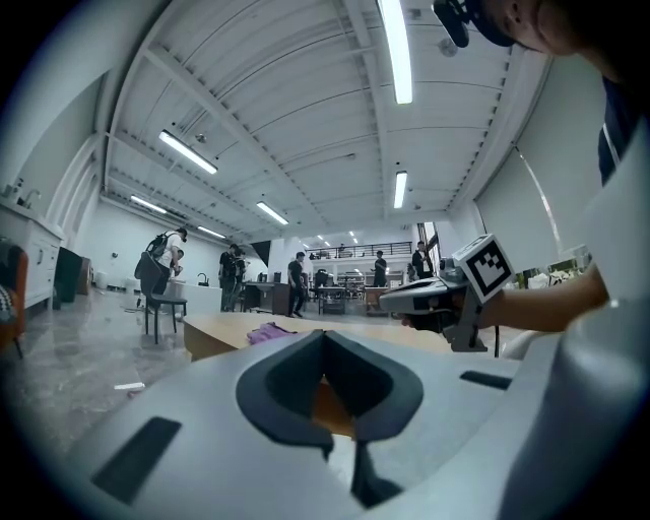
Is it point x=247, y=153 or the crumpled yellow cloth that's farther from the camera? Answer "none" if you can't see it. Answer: none
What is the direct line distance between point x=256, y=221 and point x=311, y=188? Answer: 7.8 ft
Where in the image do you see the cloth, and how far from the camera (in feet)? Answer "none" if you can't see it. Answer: x=270, y=329, 1.4 ft
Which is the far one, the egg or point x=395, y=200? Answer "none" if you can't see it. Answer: none
